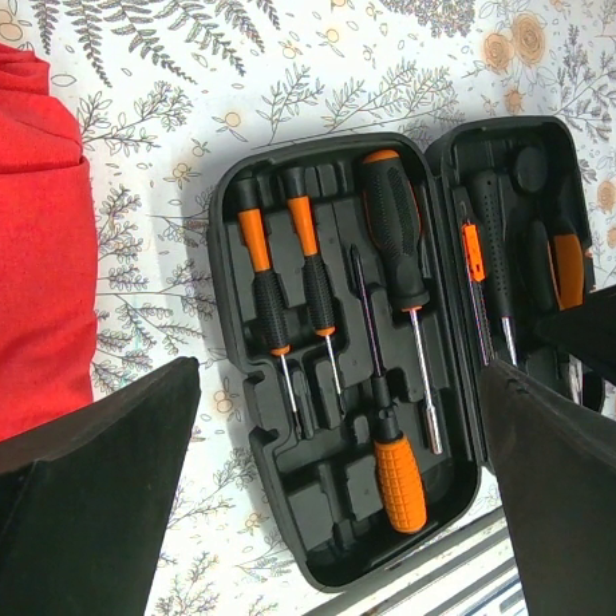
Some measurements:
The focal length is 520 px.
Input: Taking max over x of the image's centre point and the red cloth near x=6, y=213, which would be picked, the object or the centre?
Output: the centre
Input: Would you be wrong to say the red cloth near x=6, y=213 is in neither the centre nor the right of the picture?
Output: no
